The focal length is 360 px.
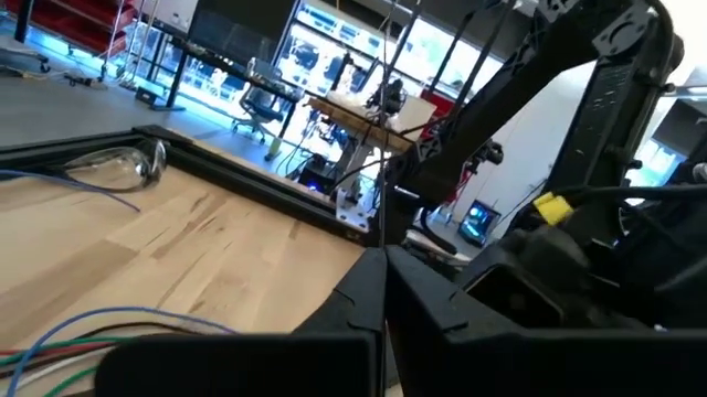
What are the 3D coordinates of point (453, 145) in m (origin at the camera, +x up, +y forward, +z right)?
(0.070, 0.439, 0.120)

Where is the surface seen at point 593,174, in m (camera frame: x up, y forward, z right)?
(0.020, 0.261, 0.175)

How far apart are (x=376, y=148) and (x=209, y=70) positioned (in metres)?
3.132

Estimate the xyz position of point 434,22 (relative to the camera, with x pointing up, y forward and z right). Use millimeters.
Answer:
(2244, 4453, 986)

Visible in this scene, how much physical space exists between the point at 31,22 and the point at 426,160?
16.043 feet

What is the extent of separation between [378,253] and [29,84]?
3968 mm

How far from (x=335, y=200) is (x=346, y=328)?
562 millimetres

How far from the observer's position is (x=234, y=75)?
13.603 feet

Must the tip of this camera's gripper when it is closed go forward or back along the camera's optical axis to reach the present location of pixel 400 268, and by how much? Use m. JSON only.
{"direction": "back", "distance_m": 0.023}

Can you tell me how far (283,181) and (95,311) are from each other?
0.382 meters

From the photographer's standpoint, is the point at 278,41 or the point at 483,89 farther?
the point at 278,41

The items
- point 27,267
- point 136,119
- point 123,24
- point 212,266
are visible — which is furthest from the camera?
point 123,24

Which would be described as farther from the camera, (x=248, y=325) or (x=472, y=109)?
(x=472, y=109)

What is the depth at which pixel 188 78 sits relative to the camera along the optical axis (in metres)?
4.217

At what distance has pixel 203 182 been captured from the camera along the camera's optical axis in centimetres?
46.7

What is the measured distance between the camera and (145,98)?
399.9 cm

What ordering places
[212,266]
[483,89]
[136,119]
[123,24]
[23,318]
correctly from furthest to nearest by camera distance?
[123,24] > [136,119] > [483,89] > [212,266] > [23,318]

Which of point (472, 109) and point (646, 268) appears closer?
point (646, 268)

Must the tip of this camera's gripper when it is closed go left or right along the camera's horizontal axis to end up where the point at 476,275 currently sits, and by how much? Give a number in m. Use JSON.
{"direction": "right", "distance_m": 0.057}

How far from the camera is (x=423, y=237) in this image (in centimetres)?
59.5

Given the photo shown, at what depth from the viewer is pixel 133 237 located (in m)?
0.293

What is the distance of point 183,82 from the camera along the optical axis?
4.224 metres

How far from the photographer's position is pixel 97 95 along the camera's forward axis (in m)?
3.375

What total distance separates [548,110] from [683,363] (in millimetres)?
4758

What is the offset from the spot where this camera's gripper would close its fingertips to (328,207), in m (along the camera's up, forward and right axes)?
(0.009, 0.433, -0.051)

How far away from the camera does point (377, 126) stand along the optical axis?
6.512 ft

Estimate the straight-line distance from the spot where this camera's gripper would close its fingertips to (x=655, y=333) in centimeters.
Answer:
7.5
